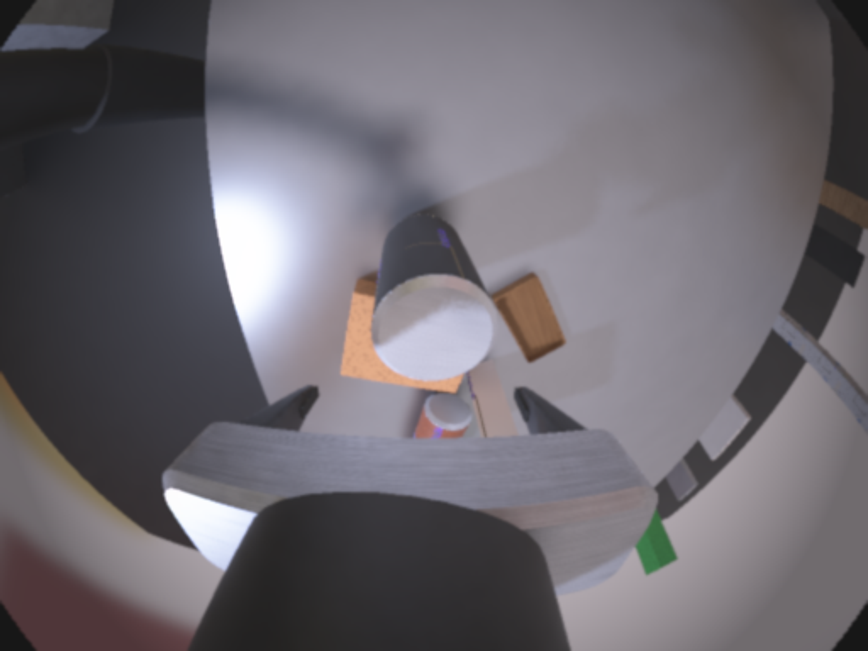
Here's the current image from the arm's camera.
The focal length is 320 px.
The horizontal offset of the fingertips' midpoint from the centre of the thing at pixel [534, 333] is 0.131 m.
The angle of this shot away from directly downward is 34 deg.
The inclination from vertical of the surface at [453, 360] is 90 deg.
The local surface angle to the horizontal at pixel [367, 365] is 0 deg.
